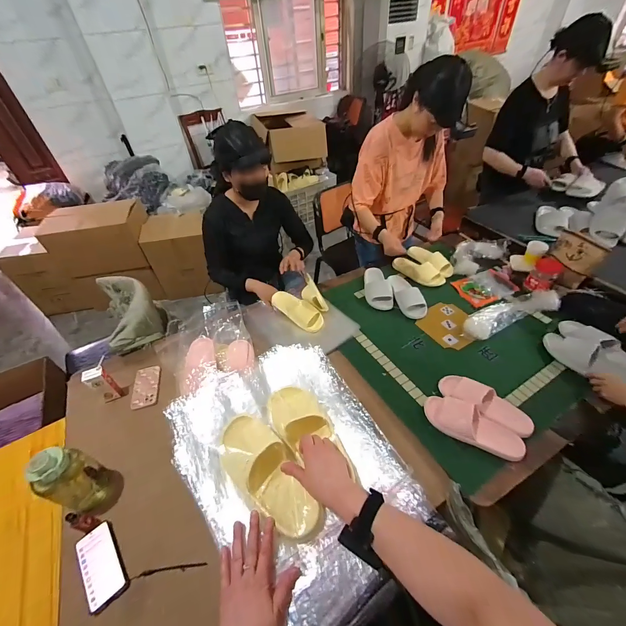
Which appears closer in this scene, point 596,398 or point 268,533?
point 268,533

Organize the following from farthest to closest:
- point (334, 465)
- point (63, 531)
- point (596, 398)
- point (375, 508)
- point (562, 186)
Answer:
point (562, 186)
point (596, 398)
point (63, 531)
point (334, 465)
point (375, 508)

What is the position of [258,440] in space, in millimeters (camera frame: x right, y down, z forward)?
(-104, 241, 560)

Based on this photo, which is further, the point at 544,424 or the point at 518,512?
the point at 544,424

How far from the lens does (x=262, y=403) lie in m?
0.687

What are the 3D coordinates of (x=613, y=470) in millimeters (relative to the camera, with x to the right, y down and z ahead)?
(1060, 556, 1046)

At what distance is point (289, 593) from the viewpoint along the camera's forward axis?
1.467 feet

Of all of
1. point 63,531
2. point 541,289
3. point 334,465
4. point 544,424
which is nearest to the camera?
point 334,465

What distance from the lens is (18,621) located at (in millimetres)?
649

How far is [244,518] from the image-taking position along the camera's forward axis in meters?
0.522

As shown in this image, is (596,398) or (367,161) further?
(367,161)

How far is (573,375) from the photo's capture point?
1005mm

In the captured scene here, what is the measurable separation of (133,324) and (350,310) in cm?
89.7

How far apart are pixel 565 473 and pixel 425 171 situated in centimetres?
129.0

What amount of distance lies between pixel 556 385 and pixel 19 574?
163.3cm

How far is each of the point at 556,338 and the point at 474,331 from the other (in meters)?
0.287

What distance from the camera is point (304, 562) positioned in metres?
0.475

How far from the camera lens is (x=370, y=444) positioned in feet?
1.924

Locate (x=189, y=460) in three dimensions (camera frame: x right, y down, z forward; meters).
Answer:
(-0.244, 0.292, 0.584)

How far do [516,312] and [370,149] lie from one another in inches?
36.87

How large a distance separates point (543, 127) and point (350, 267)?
4.604 ft

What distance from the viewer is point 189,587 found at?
2.226 ft

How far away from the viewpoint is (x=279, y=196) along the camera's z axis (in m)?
1.327
